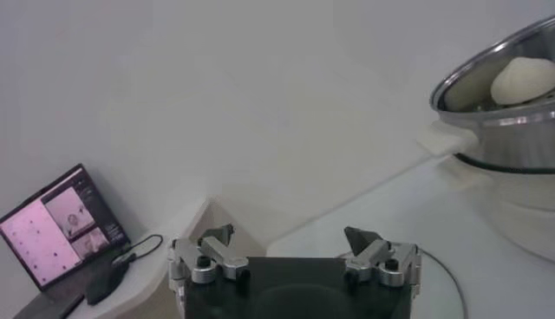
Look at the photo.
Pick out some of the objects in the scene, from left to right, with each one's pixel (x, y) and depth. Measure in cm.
1. black laptop: [65, 233]; 78.3 cm
2. metal steamer pot: [482, 133]; 29.8 cm

